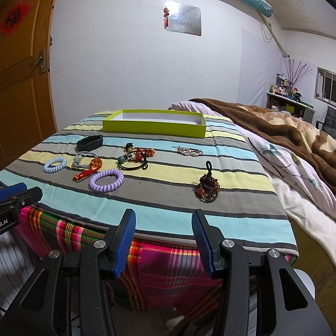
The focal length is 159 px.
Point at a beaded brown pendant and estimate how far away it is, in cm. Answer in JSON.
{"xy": [207, 187], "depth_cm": 20.6}
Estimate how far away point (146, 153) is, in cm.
29.9
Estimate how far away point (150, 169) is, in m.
0.26
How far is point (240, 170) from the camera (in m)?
0.26
